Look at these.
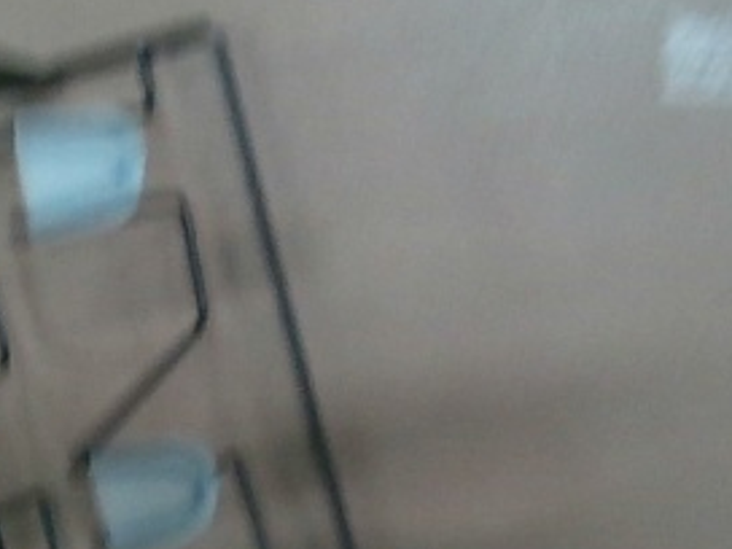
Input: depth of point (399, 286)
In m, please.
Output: 0.349
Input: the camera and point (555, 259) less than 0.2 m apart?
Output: No
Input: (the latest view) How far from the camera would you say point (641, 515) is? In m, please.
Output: 0.347
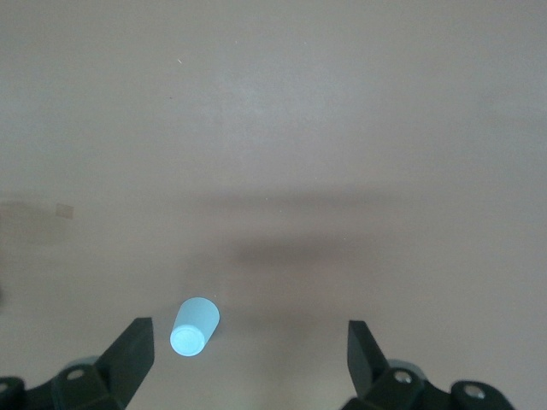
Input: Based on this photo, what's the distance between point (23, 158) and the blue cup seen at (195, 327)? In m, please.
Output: 0.409
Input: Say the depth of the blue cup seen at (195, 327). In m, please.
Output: 0.530
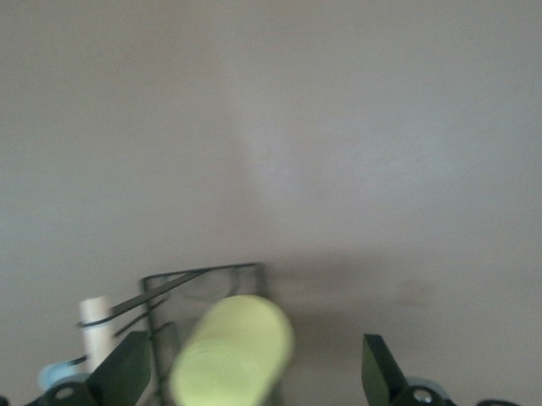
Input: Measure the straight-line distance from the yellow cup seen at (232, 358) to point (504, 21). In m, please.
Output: 0.375
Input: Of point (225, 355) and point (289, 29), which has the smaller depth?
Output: point (225, 355)
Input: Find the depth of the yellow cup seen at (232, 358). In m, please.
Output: 0.205
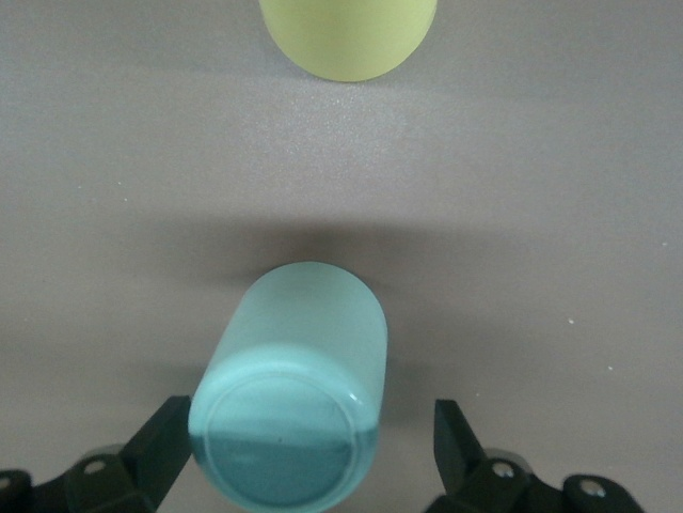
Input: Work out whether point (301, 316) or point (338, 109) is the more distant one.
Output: point (338, 109)
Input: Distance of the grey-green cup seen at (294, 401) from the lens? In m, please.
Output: 0.115
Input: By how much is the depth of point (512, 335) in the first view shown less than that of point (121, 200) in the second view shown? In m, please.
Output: 0.224
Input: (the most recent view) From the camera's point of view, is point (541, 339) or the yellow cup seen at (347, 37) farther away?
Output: point (541, 339)
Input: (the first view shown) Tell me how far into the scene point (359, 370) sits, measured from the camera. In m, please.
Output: 0.352
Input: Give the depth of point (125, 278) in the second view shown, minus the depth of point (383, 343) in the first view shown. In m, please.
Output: 0.248
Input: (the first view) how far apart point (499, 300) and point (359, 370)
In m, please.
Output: 0.052
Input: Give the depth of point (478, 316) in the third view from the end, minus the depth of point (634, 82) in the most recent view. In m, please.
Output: 0.434
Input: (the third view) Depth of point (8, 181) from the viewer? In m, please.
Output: 0.437
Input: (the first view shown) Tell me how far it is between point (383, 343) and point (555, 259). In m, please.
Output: 0.063
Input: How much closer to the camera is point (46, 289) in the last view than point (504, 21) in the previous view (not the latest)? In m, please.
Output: 0.135
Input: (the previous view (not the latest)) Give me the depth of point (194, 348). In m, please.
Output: 0.213
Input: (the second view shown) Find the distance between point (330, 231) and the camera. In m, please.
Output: 0.579
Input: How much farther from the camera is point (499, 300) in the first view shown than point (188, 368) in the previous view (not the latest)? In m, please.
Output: 0.138
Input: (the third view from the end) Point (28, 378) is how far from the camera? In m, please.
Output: 0.638
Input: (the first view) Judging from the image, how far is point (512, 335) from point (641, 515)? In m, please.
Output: 0.074
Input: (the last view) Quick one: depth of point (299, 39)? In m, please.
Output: 0.150
